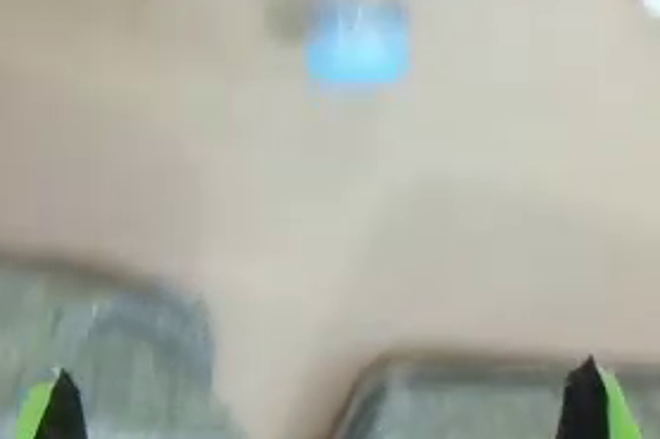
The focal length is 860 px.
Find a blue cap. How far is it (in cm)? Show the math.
Location: (362, 46)
Opposite edges: (309, 45), (407, 45)
Size in pixels = 407 - 309 = 98 px
Physical size: about 2.9 cm
Distance = focal length * physical size / size in pixels = 860 * 2.9 / 98 = 25.4 cm
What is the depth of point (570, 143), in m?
0.332
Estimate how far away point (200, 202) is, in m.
0.298
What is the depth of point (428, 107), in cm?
30.7
